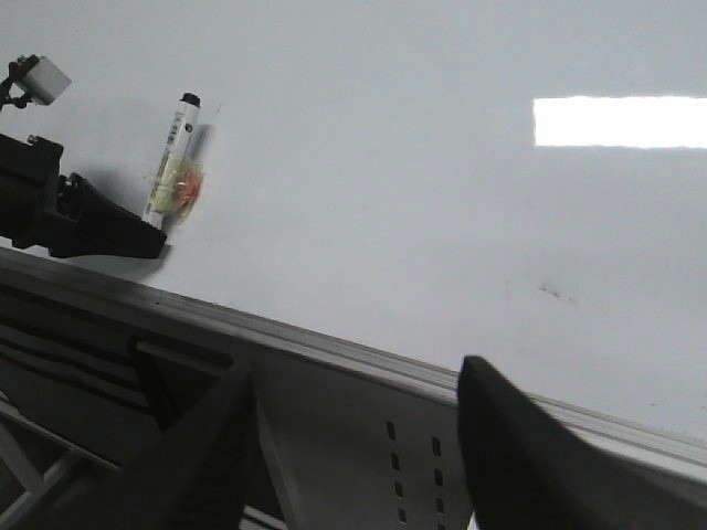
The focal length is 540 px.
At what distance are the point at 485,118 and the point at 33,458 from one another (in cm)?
129.7

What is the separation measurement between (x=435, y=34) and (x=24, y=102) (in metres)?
0.268

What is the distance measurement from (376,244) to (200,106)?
0.190 m

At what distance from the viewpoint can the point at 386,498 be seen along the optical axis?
51.8 cm

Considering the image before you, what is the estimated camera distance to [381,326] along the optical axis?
13.46 inches

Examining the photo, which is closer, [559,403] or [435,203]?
[559,403]

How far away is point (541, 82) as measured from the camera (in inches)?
13.05

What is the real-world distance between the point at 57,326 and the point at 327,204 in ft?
1.359

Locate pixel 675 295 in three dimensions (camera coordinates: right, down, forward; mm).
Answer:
(163, 22, 281)

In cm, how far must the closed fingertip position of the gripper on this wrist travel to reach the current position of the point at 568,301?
21.7

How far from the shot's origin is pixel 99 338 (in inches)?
23.22

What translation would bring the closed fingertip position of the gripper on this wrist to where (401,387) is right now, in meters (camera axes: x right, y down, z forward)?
(0.026, 0.050, 0.213)

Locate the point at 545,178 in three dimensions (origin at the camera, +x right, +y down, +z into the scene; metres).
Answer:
(0.110, -0.044, 0.319)

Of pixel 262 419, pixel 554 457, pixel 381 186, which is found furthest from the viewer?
pixel 262 419

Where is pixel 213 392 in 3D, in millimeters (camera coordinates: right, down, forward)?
(-26, 25, 97)

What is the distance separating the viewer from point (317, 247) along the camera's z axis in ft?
1.218

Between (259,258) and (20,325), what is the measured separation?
1.409 ft

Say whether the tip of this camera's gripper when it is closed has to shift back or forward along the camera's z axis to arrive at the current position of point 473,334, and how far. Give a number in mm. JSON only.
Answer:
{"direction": "forward", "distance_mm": 201}

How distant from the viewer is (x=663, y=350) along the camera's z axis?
0.279 meters

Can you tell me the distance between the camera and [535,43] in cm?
33.8

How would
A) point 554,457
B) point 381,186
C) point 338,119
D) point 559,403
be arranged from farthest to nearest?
point 338,119, point 381,186, point 559,403, point 554,457

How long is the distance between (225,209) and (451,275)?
7.15 inches

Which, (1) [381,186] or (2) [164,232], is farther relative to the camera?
(2) [164,232]

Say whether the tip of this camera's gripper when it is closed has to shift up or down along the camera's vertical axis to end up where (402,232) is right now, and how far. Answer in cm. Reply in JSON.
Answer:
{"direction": "up", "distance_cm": 4.6}

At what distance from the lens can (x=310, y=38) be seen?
16.09 inches

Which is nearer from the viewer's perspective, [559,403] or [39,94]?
[559,403]

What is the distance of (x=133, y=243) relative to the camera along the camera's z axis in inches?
15.51
